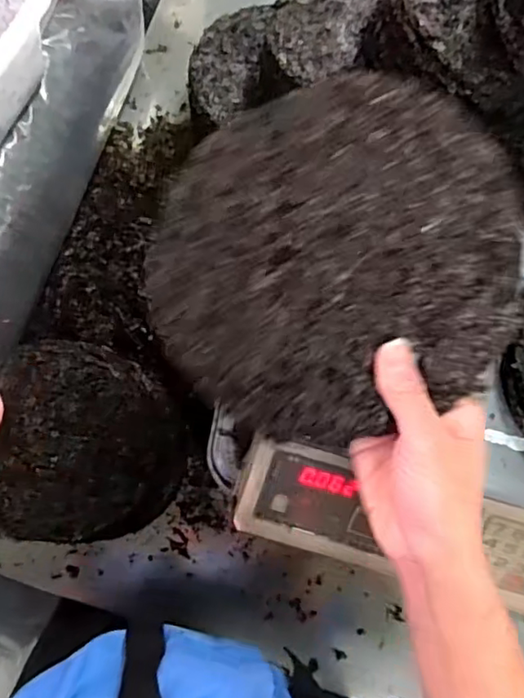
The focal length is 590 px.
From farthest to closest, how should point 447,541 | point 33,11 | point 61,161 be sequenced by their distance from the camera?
point 61,161
point 33,11
point 447,541

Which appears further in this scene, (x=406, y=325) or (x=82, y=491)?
(x=82, y=491)

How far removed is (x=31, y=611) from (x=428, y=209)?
955mm

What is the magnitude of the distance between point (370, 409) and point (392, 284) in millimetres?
71

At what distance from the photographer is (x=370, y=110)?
331mm

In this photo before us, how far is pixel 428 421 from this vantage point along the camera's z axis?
1.031 ft

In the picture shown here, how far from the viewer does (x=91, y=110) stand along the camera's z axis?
0.703m

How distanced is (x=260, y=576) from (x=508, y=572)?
0.294 m

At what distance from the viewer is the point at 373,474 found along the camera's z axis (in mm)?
346

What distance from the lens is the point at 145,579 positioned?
2.320 ft

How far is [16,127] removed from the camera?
638 mm

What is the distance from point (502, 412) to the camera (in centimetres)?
50.6

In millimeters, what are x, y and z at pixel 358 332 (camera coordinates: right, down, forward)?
(54, -10, 341)

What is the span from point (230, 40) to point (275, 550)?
2.146 ft

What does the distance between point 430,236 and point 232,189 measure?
4.63 inches

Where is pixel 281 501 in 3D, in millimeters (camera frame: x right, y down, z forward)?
(17, 139, 539)

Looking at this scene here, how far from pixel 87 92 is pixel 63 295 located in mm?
248

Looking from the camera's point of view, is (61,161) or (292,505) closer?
(292,505)

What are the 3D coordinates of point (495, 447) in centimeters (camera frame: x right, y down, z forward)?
(18.9, 8.0, 49.7)

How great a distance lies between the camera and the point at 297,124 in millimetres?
343

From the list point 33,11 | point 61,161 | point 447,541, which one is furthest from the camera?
point 61,161

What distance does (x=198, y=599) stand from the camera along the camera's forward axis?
71.3 cm

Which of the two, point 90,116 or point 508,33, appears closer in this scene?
point 508,33
